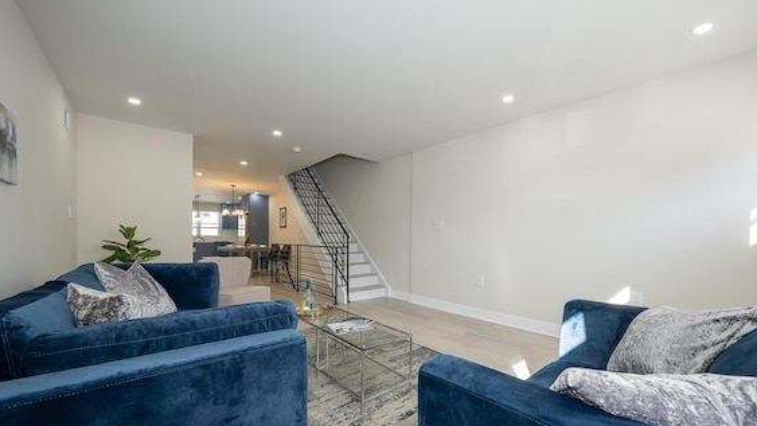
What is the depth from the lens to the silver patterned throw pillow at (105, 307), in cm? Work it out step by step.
Edges: (66, 300), (142, 315)
Real span across the line of sight: about 35.1 cm
Apparent span = sqrt((142 - 66)^2 + (315 - 300)^2) = 77 px
Focal length: about 310 px
Distance from the camera = focal length * real span / apparent span = 310 * 35.1 / 77 = 141.3 cm
